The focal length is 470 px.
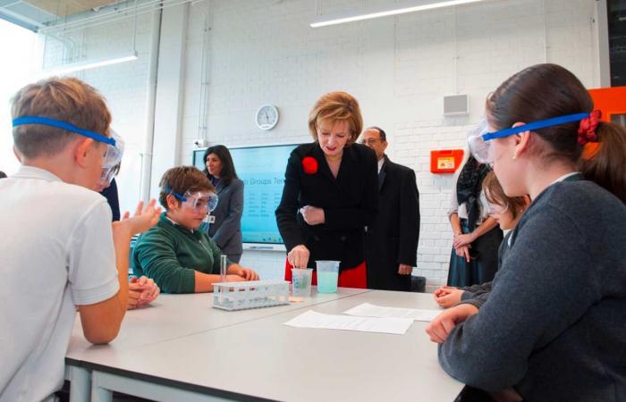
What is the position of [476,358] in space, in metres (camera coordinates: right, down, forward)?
(0.27, 0.26, 0.77)

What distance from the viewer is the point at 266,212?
4996 millimetres

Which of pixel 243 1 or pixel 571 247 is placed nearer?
pixel 571 247

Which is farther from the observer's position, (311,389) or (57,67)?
(57,67)

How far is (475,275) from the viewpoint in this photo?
2613mm

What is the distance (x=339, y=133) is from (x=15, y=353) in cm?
145

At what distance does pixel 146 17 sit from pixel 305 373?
6.20 meters

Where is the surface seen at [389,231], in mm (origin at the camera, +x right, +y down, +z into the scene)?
(518, 209, 3158)

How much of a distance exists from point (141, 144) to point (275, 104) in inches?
75.6

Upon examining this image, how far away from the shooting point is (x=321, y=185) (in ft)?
6.82

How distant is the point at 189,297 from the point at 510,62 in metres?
3.62

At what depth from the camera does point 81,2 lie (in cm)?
604

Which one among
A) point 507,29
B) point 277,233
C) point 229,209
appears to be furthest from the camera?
point 277,233

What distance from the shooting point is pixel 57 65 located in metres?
6.39

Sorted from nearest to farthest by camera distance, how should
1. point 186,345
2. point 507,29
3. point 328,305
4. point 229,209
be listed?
point 186,345, point 328,305, point 229,209, point 507,29

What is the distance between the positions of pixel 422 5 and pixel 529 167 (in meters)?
3.24

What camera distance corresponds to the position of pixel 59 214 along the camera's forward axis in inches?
35.4

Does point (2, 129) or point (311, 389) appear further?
point (2, 129)

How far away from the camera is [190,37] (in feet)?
18.8

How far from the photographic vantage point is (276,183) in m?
4.97

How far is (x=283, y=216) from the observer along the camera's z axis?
2.04 metres

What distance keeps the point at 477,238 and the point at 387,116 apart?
2192mm

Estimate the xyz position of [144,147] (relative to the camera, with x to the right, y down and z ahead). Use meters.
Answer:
(-2.08, -0.66, 5.74)
